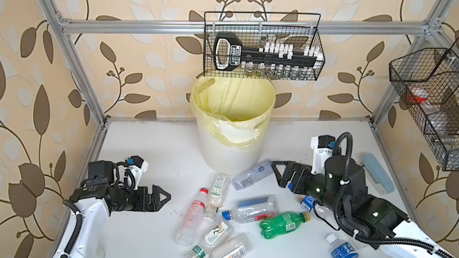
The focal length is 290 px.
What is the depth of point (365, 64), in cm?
105.3
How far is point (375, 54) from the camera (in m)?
1.02
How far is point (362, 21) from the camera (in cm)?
92.4
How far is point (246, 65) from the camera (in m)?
0.89
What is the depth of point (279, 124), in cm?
121.3
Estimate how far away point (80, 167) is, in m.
1.12
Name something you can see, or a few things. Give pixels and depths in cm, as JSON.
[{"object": "clear bottle red cap", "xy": [190, 222], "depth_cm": 87.6}, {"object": "white ribbed trash bin", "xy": [233, 132], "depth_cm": 83.7}, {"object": "yellow bin liner bag", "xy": [241, 110], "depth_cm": 105.9}]
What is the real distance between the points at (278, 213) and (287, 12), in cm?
63.6
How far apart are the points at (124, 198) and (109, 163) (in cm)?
9.5
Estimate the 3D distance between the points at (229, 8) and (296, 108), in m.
0.51
